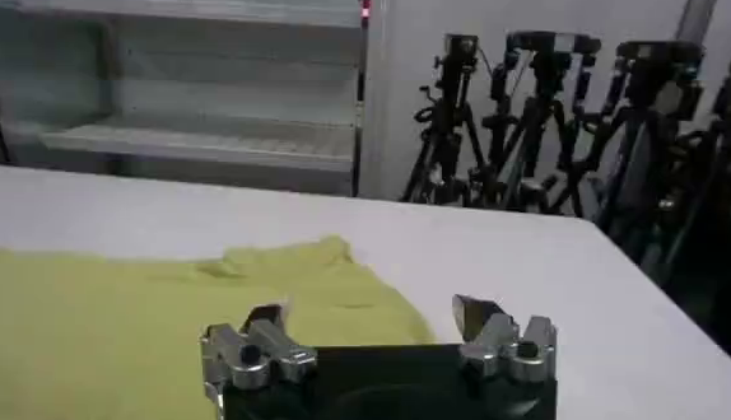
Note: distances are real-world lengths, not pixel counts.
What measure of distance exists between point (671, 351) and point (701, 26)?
1.582m

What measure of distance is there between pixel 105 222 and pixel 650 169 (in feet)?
4.311

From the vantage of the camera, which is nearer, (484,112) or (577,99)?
(577,99)

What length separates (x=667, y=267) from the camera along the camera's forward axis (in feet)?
4.120

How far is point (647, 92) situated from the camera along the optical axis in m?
1.169

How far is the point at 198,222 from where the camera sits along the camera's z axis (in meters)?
0.587

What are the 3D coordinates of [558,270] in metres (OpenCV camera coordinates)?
(0.239, 0.075, 0.520)

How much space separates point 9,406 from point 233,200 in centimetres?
40.8

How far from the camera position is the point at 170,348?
35.2 centimetres

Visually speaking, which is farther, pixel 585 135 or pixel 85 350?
pixel 585 135

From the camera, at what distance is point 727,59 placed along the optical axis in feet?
4.904

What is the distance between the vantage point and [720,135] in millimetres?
1234

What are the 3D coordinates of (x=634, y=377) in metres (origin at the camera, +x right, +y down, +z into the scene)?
(0.230, 0.143, 0.353)

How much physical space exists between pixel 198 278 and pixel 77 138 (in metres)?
1.026

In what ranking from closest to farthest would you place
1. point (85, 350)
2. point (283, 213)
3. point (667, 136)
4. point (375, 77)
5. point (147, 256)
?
point (85, 350), point (147, 256), point (283, 213), point (667, 136), point (375, 77)

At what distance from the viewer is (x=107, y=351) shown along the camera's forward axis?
343 mm

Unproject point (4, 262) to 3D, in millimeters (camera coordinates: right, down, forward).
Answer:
(-397, 58, 457)

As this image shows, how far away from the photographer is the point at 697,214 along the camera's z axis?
1.216 meters

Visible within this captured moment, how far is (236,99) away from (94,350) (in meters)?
1.275

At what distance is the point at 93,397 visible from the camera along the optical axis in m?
0.299

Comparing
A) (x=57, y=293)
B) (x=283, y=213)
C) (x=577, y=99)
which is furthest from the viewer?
(x=577, y=99)

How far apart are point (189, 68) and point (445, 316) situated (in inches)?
54.69

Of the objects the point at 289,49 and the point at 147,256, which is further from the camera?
the point at 289,49
